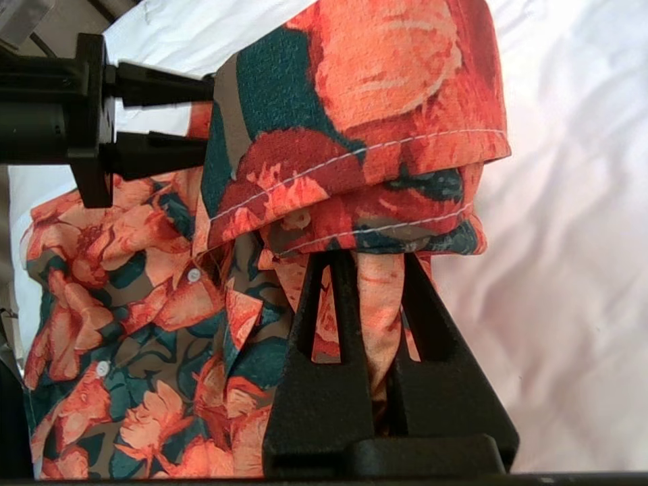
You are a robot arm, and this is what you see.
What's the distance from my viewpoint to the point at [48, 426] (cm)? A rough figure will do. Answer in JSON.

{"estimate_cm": 38}

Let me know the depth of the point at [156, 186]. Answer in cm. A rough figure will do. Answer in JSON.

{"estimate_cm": 45}

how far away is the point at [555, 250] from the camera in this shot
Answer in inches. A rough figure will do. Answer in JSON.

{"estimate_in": 11}

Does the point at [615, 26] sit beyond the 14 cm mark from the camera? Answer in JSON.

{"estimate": true}

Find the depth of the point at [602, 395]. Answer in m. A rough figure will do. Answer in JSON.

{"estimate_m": 0.23}

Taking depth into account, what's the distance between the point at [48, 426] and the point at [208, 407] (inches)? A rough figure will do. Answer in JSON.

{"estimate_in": 8}

